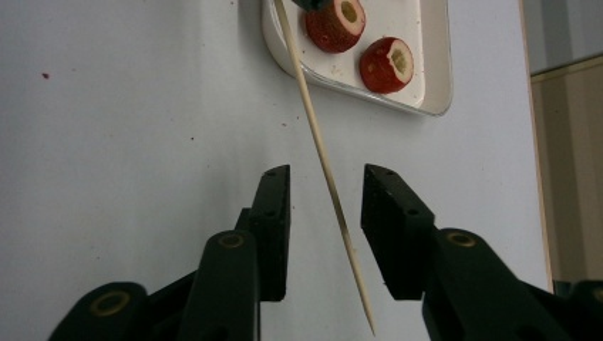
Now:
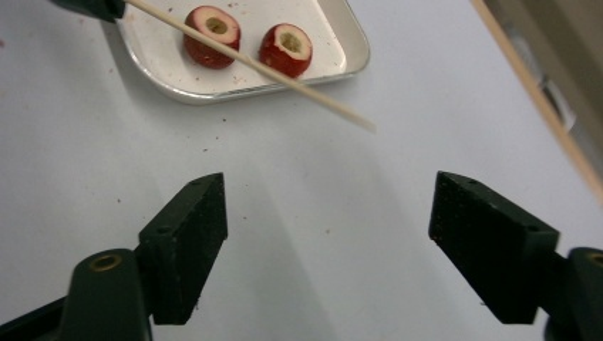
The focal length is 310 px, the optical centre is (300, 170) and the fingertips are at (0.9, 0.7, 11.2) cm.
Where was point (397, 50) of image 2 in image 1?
[463, 109]
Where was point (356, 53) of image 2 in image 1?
[437, 96]
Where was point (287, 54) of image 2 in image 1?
[393, 71]
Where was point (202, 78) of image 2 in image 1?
[307, 53]
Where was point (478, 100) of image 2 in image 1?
[503, 184]
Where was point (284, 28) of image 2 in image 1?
[399, 44]
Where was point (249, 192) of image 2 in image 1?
[305, 184]
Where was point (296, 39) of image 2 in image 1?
[403, 59]
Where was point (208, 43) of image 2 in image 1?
[339, 25]
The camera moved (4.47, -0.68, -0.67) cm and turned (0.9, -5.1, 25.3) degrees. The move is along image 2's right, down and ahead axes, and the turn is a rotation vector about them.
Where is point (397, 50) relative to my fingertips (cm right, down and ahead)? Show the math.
Same point in image 1: (463, 109)
Lens distortion: small
Without the rotation = (463, 109) rotated by (-0.9, 5.1, -25.3) degrees = (455, 39)
Shift in x = 455 − 397 = 58 px
Pixels from centre = 455 − 300 = 155 px
Depth = (focal length × move right − pixels from centre × move ahead) ÷ shift = (310 × 4.47 − 155 × (-0.67)) ÷ 58 = (1385.7 − (-103.85)) ÷ 58 = 1489.55 ÷ 58 = 25.7 cm
Right of the camera = (x − centre x) × depth ÷ focal length = (397 − 300) × 25.7 ÷ 310 = 8.0 cm
Down from the camera = (y − centre y) × depth ÷ focal length = (50 − 170) × 25.7 ÷ 310 = -9.9 cm
Offset = (right, down, depth) − fingertips = (8.0, -9.9, 25.7) − (0.9, 0.7, 11.2) = (7.1, -10.6, 14.5) cm
Between the fingers? no
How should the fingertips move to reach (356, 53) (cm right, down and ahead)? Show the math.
Same point in image 1: (437, 96)
Lens distortion: small
Without the rotation = (437, 96) rotated by (-0.9, 5.1, -25.3) degrees = (424, 39)
Shift in x = 424 − 356 = 68 px
Pixels from centre = 424 − 300 = 124 px
Depth = (focal length × move right − pixels from centre × move ahead) ÷ shift = (310 × 4.47 − 124 × (-0.67)) ÷ 68 = (1385.7 − (-83.08)) ÷ 68 = 1468.78 ÷ 68 = 21.6 cm
Right of the camera = (x − centre x) × depth ÷ focal length = (356 − 300) × 21.6 ÷ 310 = 3.9 cm
Down from the camera = (y − centre y) × depth ÷ focal length = (53 − 170) × 21.6 ÷ 310 = -8.2 cm
Offset = (right, down, depth) − fingertips = (3.9, -8.2, 21.6) − (0.9, 0.7, 11.2) = (3.0, -8.9, 10.4) cm
Between the fingers? no
